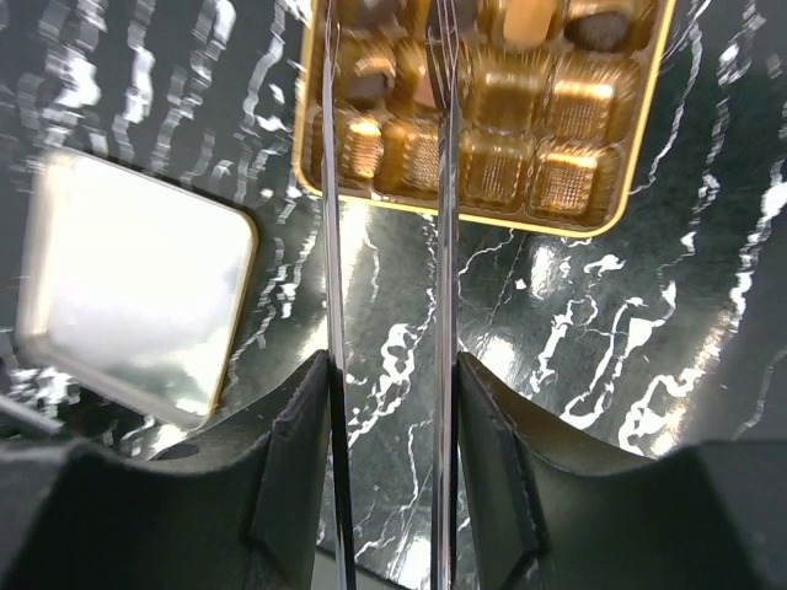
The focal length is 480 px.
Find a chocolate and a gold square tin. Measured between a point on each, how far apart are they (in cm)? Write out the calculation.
Chocolate: pixel (603, 31), depth: about 25.3 cm
Gold square tin: pixel (556, 110), depth: about 28.4 cm
Difference across the image: about 3.4 cm
Depth difference = 28.4 - 25.3 = 3.1 cm
Distance = sqrt(difference across the image^2 + depth difference^2) = sqrt(3.4^2 + 3.1^2) = 4.6 cm
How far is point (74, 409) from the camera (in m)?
0.423
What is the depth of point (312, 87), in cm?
27.0
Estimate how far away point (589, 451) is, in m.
0.073
